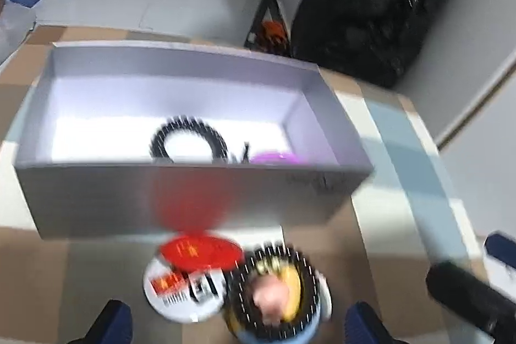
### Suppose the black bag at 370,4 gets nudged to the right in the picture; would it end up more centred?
no

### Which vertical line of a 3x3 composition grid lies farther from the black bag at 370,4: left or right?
left

